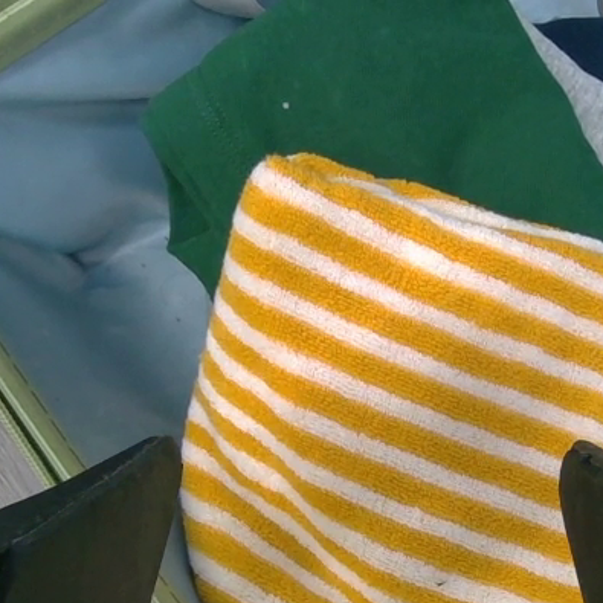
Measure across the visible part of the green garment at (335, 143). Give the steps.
True size ~ 16.7 cm
Endpoints: (155, 149), (582, 135)
Size in the image = sqrt((582 - 155)**2 + (149 - 135)**2) = 427 px
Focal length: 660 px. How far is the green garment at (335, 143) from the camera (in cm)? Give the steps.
Depth = focal length * true size / size in the image = 660 * 16.7 / 427 = 25.8 cm
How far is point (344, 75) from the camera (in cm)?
24.3
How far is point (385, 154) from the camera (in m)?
0.247
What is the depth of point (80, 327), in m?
0.275
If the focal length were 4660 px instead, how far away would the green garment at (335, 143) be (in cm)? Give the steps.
Depth = focal length * true size / size in the image = 4660 * 16.7 / 427 = 182.3 cm
